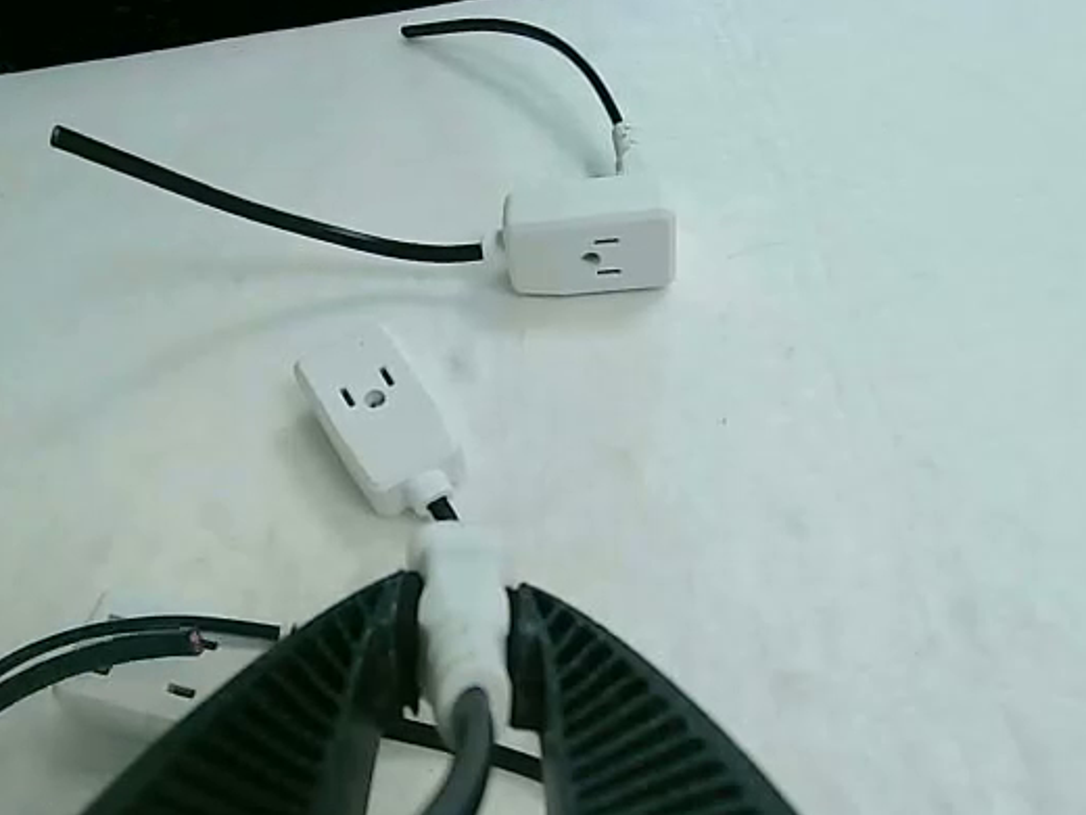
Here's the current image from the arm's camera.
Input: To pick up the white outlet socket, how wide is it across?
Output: 3.0 centimeters.
